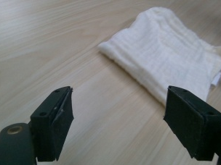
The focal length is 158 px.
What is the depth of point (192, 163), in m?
0.17
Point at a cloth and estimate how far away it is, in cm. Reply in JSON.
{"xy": [168, 57], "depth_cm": 22.4}
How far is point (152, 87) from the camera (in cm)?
19.4
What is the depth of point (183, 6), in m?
0.35
